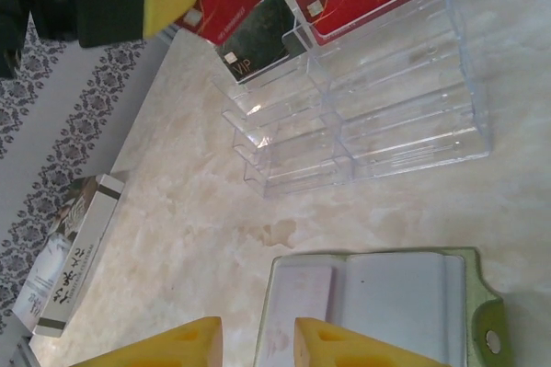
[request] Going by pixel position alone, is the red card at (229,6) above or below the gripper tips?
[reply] above
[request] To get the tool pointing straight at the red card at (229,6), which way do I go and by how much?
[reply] 0.015 meters to the left, then 0.081 meters up
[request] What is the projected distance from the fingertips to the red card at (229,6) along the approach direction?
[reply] 0.157 meters
